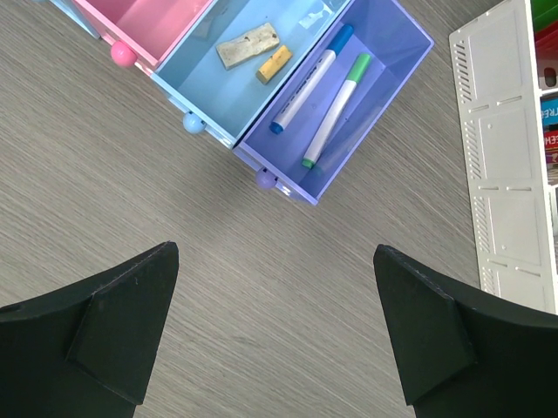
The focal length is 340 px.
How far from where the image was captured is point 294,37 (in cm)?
31.7

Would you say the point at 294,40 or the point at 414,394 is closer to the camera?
the point at 414,394

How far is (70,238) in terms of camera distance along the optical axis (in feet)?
0.989

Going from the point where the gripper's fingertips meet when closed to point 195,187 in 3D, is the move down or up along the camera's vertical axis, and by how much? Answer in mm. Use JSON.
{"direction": "up", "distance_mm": 38}

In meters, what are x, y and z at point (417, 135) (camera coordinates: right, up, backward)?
(0.143, 0.077, -0.356)

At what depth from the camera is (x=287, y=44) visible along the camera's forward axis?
317mm

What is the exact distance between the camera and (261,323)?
341 mm

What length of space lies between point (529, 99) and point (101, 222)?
384 millimetres

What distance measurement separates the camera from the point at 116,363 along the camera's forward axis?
0.309ft

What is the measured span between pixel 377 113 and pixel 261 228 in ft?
0.487

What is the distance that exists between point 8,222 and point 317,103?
0.296 meters

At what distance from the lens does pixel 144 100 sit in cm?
30.4

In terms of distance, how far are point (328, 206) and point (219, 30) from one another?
189 mm

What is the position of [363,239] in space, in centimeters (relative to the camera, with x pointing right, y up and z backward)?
(8.6, -3.2, -35.4)

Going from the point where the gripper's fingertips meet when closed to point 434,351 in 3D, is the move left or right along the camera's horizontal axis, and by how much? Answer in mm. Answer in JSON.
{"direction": "right", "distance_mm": 44}

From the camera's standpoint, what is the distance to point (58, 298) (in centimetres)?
8.2

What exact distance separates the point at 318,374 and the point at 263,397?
2.41 inches

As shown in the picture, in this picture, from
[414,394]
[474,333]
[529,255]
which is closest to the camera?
[474,333]

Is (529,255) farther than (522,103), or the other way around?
(529,255)

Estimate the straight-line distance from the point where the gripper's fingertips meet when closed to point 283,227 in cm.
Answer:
18.8

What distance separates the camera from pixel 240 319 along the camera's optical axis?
13.27 inches

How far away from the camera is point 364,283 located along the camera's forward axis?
14.14 inches

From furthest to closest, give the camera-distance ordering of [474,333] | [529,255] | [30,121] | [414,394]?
[529,255] > [30,121] > [414,394] > [474,333]

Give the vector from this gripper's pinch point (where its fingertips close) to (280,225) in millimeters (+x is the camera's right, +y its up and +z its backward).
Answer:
(3, 1, -187)

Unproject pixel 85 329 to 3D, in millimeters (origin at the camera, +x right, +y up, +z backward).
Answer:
(-45, -28, -79)

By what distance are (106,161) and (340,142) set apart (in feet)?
0.687

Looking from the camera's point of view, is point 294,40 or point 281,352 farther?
point 281,352
